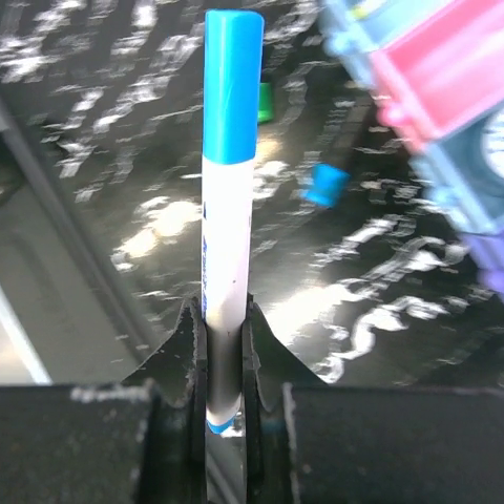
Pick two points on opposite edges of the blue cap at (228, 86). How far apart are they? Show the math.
Real span ≈ 1.1 cm
Endpoints: (203, 86), (258, 87)
Span in the image = √((258 - 203)² + (87 - 86)²) = 55 px
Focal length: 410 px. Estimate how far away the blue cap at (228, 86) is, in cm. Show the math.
Depth = focal length · real span / span in the image = 410 · 1.1 / 55 = 8.2 cm
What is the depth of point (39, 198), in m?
0.474
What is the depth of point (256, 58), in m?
0.084
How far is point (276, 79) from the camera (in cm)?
38.7
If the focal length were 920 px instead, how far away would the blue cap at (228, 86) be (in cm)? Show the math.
Depth = focal length · real span / span in the image = 920 · 1.1 / 55 = 18.4 cm
